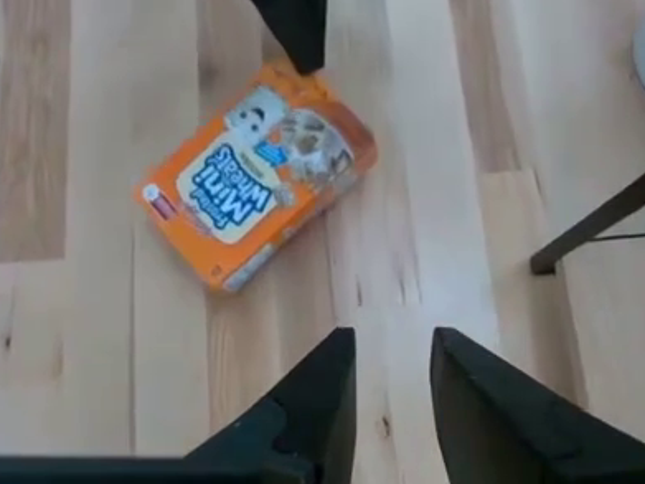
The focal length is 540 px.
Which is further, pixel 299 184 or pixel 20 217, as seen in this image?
pixel 20 217

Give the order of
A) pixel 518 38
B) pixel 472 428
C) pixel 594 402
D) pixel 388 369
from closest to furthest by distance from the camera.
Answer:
pixel 472 428 < pixel 594 402 < pixel 388 369 < pixel 518 38

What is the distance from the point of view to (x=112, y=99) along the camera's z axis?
0.367 m

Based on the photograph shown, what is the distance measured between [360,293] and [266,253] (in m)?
0.067

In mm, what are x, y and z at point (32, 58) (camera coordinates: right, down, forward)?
(-200, -126, 377)

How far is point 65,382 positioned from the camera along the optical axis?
0.321m

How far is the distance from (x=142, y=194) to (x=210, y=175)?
4.0 cm

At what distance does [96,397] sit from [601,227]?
0.953 feet

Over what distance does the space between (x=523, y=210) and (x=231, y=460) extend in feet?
1.037

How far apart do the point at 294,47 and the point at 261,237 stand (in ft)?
0.328

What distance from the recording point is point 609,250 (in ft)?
0.929

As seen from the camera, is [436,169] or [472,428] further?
[436,169]

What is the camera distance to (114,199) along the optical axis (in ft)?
1.146

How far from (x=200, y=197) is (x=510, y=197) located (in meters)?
0.193

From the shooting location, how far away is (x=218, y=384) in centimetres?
31.7

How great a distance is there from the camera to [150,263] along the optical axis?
33.8cm

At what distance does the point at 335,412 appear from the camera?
71 millimetres

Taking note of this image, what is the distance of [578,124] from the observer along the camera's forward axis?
351 mm

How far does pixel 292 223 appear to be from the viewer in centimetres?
29.8

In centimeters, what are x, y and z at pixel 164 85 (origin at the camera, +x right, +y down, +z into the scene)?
(-10.7, -10.6, 36.9)

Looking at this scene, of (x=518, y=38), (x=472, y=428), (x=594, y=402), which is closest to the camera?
(x=472, y=428)

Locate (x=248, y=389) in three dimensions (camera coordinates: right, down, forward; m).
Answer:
(-0.044, 0.087, 0.316)

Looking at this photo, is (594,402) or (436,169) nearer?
(594,402)
